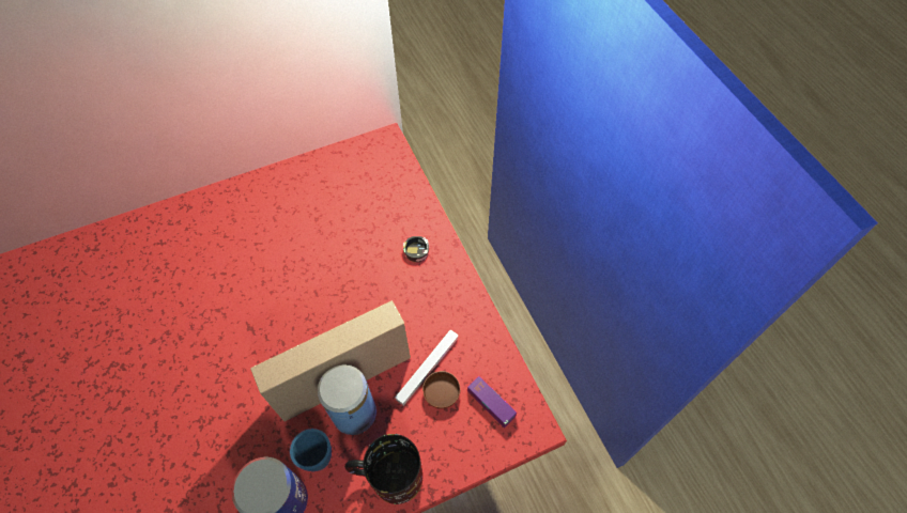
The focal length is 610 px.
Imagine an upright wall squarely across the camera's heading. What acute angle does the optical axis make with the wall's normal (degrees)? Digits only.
59
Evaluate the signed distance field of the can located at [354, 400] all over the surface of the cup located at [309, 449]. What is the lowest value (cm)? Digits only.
2.1
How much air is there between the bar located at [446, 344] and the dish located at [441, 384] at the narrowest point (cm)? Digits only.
0.5
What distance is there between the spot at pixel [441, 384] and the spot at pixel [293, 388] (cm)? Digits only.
22.6
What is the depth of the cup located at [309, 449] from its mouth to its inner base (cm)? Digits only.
5.8
